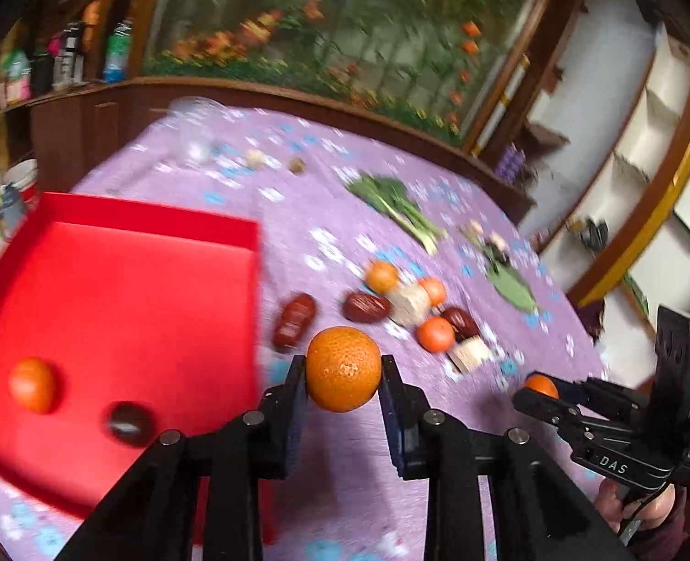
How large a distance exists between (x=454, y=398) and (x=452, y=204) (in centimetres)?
45.9

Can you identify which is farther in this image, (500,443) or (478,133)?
(478,133)

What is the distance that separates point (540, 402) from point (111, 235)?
0.371m

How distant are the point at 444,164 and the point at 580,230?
83.1cm

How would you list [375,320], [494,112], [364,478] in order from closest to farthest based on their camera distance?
[364,478]
[375,320]
[494,112]

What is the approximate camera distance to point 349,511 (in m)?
0.126

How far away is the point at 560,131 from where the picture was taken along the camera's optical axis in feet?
4.145

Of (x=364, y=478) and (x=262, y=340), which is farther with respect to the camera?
(x=262, y=340)

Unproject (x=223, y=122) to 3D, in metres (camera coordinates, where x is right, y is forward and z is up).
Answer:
(-0.244, 0.467, 0.321)

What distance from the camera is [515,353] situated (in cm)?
29.0

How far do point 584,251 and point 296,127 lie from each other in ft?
4.909

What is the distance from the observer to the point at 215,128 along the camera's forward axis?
43.5 cm

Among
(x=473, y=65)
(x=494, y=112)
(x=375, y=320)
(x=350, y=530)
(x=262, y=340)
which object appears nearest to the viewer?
(x=350, y=530)

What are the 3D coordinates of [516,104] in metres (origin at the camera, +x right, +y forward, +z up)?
(1.024, 1.216, 1.068)

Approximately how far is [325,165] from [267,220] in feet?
0.693

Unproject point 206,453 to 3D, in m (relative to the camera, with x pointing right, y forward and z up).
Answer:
(-0.040, 0.063, -0.049)

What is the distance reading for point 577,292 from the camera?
107.7cm

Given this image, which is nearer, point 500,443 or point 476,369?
point 500,443

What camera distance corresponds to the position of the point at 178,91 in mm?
880

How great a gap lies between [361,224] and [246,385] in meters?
0.246

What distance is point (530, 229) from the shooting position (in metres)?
1.539

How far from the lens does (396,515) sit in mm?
130

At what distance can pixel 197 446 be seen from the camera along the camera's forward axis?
6.5cm
